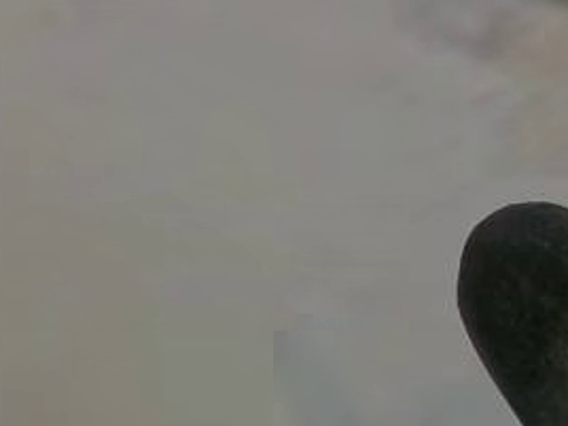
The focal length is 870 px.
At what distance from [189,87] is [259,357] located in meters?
0.106

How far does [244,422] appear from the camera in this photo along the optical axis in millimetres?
333

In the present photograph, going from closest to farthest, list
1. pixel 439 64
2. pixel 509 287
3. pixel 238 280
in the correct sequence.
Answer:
pixel 509 287
pixel 439 64
pixel 238 280

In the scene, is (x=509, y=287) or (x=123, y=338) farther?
(x=123, y=338)

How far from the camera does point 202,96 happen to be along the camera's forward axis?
10.47 inches

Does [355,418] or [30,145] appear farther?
[355,418]

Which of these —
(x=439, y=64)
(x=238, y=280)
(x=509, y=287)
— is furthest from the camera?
(x=238, y=280)

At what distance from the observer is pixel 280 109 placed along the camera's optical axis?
26.8 cm

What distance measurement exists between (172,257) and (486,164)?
0.345 ft

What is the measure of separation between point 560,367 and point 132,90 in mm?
195

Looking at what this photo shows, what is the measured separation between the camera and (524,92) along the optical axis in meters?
0.266

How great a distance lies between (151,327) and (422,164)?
0.363 feet

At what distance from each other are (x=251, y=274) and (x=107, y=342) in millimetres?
61

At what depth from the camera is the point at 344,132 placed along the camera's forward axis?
0.272 m

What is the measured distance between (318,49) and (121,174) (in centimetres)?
7.5

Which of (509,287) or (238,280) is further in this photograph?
(238,280)

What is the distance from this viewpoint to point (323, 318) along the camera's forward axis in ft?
1.009

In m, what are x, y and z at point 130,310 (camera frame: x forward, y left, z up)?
(0.306, 0.055, -0.035)

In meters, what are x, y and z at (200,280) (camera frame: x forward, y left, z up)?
(0.300, 0.029, -0.023)

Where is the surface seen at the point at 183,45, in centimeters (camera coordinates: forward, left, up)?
(25.7, 3.0, 5.0)

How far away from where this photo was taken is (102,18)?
253 mm

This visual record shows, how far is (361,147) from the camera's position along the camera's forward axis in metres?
0.275

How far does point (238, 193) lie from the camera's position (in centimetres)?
28.3
